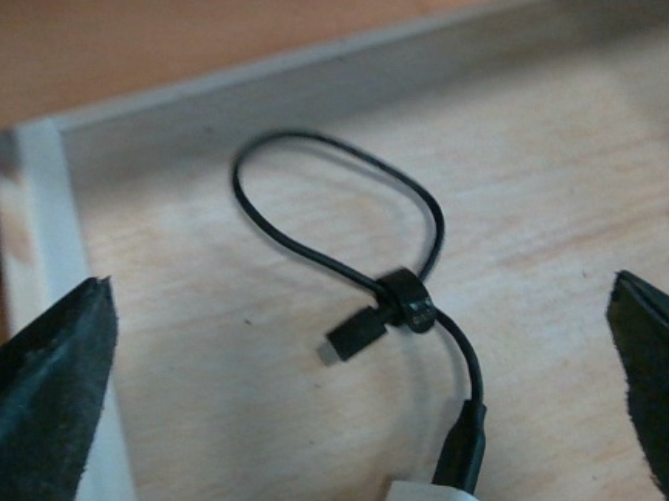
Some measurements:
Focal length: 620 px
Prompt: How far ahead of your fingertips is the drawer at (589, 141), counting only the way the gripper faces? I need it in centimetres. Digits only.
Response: 18.8

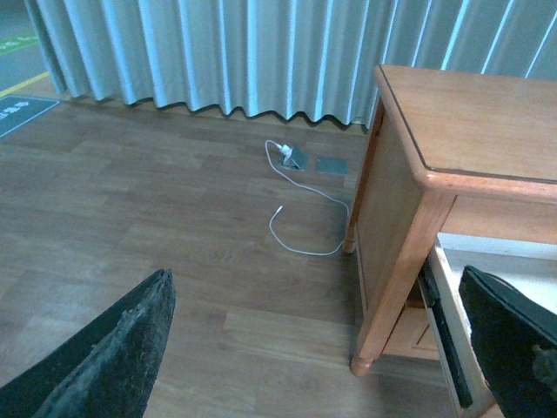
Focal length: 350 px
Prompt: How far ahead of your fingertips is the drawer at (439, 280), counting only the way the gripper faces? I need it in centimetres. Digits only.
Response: 26.1

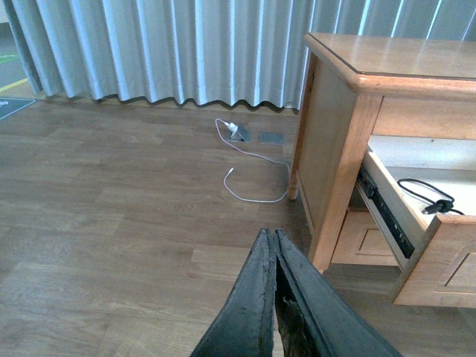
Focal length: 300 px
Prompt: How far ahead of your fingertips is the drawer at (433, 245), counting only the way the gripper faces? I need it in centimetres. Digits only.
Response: 15.7

